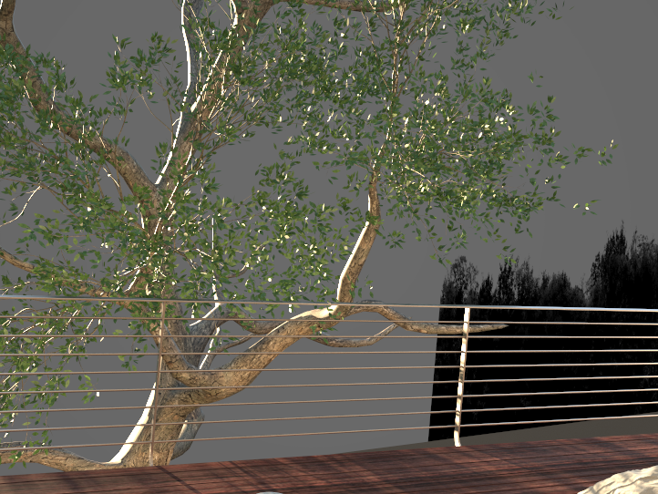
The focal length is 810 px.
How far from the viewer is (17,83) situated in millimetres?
6003

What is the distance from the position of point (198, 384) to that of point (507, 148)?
5.36 m

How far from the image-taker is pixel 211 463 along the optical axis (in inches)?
155

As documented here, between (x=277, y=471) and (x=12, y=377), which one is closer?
(x=277, y=471)

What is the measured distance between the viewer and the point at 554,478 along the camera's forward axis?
4.03 metres

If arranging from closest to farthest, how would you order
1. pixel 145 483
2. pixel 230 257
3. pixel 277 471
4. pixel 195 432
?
1. pixel 145 483
2. pixel 277 471
3. pixel 230 257
4. pixel 195 432

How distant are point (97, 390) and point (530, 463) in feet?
7.24

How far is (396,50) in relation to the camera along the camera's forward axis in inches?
309

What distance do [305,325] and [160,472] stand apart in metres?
7.07

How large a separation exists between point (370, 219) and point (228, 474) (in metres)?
4.52

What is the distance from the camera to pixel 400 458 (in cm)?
418

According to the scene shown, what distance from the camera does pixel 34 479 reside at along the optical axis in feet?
11.9

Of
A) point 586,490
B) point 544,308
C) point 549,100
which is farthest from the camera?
point 549,100

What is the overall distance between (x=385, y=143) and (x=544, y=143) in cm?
208

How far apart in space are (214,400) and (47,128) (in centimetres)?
532

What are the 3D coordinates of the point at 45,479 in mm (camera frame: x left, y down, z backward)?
(1207, 990, -3625)

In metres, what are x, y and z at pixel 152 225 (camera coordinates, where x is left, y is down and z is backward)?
(2.54, -0.32, -11.92)

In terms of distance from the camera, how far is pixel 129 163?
11.5 meters

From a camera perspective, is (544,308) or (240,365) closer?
(544,308)

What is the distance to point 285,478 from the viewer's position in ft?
12.5

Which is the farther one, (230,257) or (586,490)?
(230,257)

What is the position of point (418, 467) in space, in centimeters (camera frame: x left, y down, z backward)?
(-45, 110, -407)

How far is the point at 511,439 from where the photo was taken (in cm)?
3023
